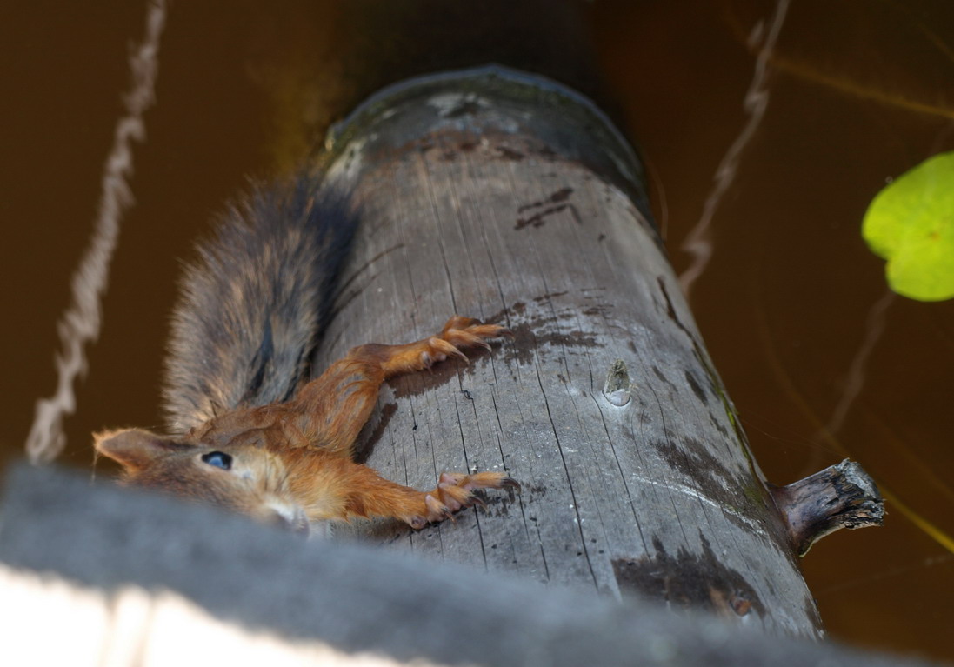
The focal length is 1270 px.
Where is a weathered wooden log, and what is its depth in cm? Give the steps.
Position in the image: (570, 354)
Endpoints: (395, 87), (780, 633)
Size in the image = √((780 − 395)² + (633 − 87)²) = 668 px
Real size ≈ 30.3 cm
Distance = focal length × real size ÷ size in the image = 1270 × 30.3 ÷ 668 = 57.6 cm
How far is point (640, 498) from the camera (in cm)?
48.9
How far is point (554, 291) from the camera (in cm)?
59.7
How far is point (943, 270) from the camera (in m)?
0.806
